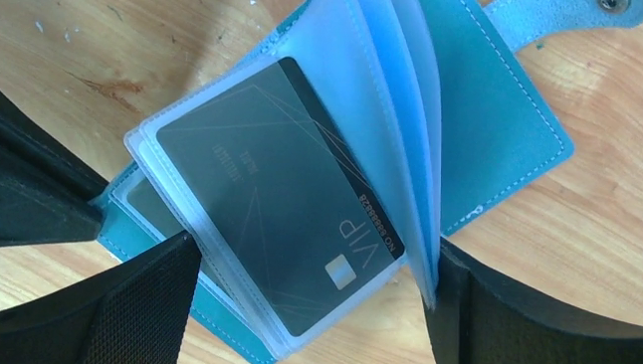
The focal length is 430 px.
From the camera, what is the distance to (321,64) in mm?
142

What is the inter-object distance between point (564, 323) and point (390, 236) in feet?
0.300

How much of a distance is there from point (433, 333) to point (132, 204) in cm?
10.7

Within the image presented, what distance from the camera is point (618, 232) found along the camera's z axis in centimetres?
17.7

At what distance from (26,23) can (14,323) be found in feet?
0.464

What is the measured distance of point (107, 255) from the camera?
0.185 meters

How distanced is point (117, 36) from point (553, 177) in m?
0.181

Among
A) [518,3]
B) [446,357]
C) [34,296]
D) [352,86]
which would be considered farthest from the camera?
[34,296]

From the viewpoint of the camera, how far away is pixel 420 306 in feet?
0.612

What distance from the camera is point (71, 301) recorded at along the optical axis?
0.273ft

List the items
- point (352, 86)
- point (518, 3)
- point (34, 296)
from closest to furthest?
point (352, 86)
point (518, 3)
point (34, 296)

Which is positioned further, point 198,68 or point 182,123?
point 198,68

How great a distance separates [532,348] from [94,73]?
6.80 inches

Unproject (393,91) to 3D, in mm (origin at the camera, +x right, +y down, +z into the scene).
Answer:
(20, -26, 120)

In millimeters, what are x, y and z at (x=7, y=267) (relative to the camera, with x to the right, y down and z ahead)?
(-138, 37, 187)

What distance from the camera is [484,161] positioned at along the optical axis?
160mm

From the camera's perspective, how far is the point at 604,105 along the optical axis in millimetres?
165

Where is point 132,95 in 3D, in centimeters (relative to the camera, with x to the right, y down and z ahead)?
(-7.4, -3.4, 16.9)

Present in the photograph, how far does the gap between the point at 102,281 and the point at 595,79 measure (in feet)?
0.591

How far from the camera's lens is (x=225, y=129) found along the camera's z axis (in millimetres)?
143

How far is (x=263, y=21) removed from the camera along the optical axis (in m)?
0.162

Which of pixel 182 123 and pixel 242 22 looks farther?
pixel 242 22

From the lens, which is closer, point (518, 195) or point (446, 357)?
point (446, 357)
